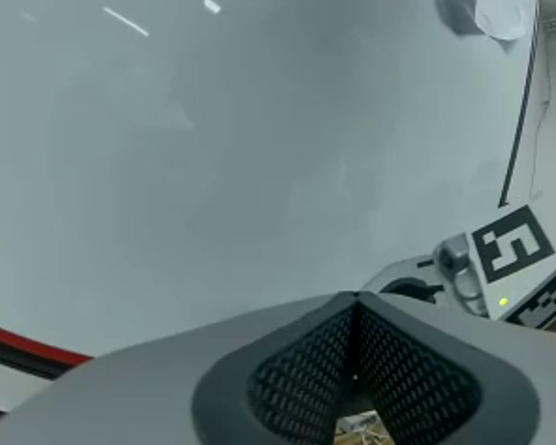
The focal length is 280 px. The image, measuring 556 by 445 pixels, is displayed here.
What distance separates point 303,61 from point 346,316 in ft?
0.675

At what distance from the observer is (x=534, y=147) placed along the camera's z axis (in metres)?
1.376

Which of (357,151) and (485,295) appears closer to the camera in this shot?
(485,295)

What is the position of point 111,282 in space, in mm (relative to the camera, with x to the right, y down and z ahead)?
(-126, 49, 216)

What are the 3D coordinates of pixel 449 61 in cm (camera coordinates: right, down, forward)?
(22.0, -20.6, 28.2)

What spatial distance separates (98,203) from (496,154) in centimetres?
54.2

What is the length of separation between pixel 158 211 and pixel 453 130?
0.357 metres

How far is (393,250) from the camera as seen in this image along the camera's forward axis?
328mm

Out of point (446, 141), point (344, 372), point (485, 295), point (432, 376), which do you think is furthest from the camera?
point (446, 141)

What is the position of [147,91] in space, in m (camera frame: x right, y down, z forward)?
(-0.096, -0.087, 0.186)

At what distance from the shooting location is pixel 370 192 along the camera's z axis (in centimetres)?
28.8

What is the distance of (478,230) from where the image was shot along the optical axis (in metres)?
0.184

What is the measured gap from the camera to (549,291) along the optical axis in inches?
5.13

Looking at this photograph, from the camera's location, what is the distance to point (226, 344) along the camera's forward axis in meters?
0.082

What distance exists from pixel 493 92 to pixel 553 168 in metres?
1.713

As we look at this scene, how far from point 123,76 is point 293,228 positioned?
18.3 cm

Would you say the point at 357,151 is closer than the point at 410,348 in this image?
No

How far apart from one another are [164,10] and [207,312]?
240 millimetres

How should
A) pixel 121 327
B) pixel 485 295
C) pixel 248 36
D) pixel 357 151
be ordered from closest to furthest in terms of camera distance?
pixel 485 295, pixel 248 36, pixel 121 327, pixel 357 151

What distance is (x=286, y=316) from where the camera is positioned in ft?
0.331

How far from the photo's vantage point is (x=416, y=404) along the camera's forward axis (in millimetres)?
77

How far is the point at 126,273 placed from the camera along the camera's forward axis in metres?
0.219

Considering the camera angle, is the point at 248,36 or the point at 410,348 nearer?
the point at 410,348
